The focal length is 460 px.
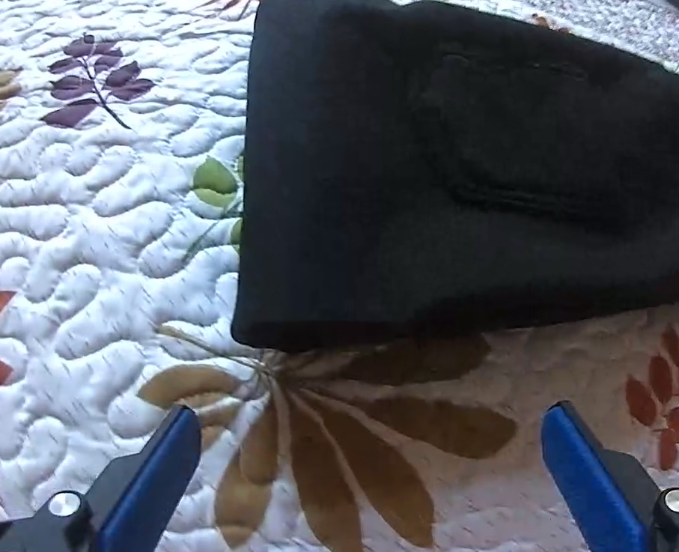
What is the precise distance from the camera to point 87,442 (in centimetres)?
14.3

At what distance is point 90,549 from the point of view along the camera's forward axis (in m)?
0.065

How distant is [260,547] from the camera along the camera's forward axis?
0.145m

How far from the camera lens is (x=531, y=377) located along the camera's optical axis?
0.637 feet

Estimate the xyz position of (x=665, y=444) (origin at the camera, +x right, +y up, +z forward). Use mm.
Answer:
(175, -92, 191)

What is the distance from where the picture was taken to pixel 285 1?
8.32 inches

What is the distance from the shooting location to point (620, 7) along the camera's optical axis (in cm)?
44.4

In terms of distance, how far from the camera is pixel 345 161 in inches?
6.73

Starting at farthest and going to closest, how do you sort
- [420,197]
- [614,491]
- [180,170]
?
[180,170] → [420,197] → [614,491]

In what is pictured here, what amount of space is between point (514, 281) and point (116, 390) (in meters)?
0.155

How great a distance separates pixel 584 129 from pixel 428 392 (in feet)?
0.496

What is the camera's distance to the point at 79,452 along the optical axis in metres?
0.141

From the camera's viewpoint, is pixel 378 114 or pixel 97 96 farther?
pixel 97 96

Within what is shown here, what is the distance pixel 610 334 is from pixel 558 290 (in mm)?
75

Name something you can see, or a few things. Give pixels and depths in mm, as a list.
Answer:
- quilt (20, 234): 171 mm
- pants (469, 189): 185 mm

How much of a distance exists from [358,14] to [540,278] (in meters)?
0.151

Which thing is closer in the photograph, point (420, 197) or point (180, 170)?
point (420, 197)

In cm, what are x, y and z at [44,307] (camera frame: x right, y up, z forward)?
(-12.1, -1.3, 16.1)
